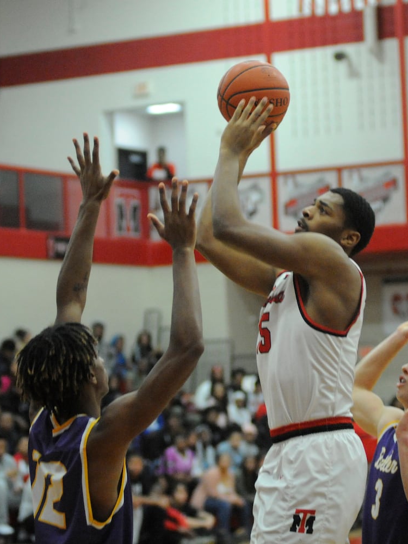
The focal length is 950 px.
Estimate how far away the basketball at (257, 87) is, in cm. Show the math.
Opposite edges: (216, 93), (289, 93)
Actual size ≈ 30.3 cm
Size in the image = 289 - 216 = 73 px
Distance = focal length × actual size / size in the image = 950 × 30.3 / 73 = 394.3 cm
